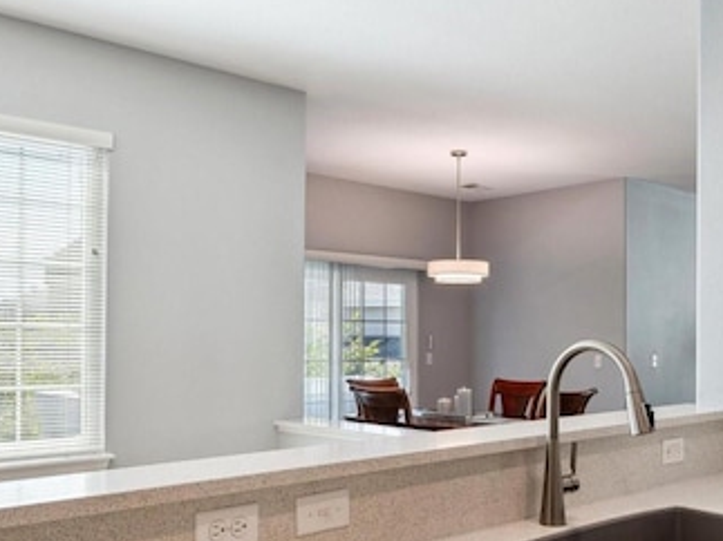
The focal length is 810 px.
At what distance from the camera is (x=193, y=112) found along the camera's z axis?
13.7 ft

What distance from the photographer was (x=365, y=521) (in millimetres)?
1486

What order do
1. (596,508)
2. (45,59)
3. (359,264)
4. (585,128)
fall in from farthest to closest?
(359,264)
(585,128)
(45,59)
(596,508)

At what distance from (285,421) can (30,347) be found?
1302 millimetres

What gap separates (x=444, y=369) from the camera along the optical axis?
764 centimetres

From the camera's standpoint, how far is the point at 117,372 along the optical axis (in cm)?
383

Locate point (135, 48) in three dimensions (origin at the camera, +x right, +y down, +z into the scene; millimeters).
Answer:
(-1030, -1022, 3977)

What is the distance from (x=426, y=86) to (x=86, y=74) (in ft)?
5.61

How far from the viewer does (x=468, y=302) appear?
7.88 m

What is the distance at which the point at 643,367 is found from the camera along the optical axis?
269 inches

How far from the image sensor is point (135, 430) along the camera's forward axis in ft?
12.7

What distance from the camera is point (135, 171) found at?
396cm

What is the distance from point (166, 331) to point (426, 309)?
3906 mm

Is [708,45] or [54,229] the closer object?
[708,45]

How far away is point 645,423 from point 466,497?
40cm

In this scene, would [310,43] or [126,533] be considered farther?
[310,43]

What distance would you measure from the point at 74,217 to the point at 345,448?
2583 mm

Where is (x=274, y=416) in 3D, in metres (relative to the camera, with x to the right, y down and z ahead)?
(-0.45, 0.79, 4.32)

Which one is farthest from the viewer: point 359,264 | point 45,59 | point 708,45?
point 359,264

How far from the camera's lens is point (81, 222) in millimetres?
3804

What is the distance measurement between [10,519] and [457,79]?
11.9ft

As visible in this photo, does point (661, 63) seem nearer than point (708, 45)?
No

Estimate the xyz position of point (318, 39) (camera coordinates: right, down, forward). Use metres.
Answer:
(-0.18, -1.04, 3.80)
